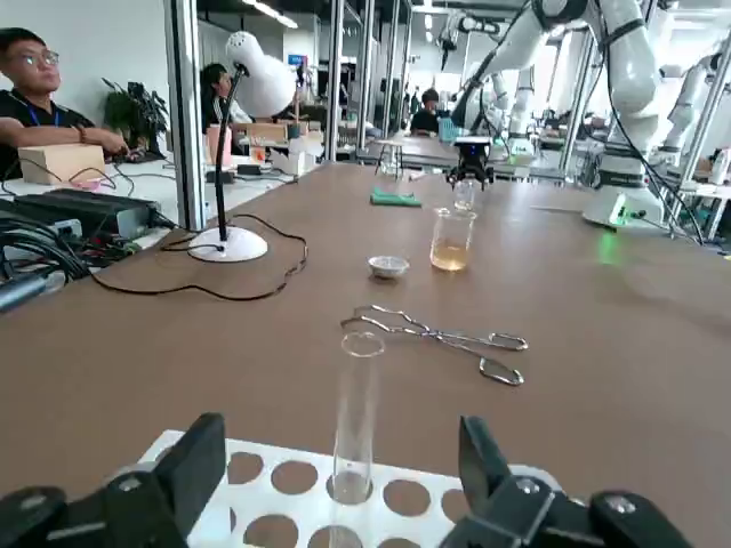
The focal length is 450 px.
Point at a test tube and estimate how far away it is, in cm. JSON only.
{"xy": [363, 347], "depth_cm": 27.0}
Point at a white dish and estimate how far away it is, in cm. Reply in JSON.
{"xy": [384, 267], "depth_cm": 72.3}
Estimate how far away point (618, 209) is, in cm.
119.7
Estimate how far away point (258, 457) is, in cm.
23.2
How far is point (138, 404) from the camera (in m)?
0.402
